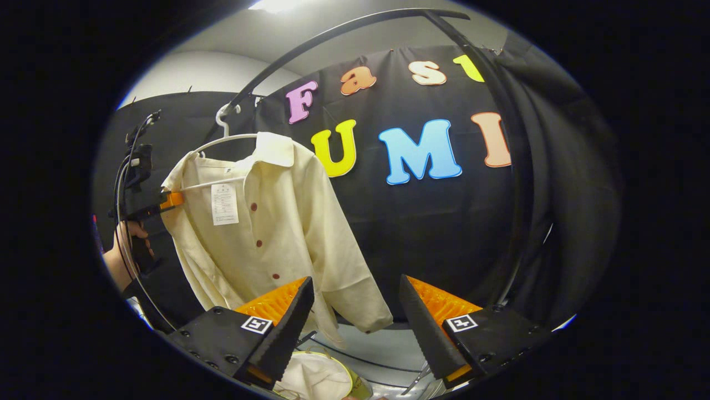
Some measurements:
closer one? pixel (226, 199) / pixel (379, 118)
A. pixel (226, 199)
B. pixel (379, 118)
A. pixel (226, 199)
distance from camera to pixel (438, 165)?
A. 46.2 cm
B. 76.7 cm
B. 76.7 cm
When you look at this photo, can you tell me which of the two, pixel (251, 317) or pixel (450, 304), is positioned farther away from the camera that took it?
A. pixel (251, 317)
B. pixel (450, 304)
B. pixel (450, 304)
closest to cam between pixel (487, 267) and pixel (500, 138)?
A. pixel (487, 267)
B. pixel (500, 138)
B. pixel (500, 138)
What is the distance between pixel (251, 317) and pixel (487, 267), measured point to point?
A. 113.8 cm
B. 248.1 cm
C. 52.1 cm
A. 113.8 cm
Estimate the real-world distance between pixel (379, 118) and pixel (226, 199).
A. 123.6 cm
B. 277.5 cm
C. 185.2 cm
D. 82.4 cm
D. 82.4 cm
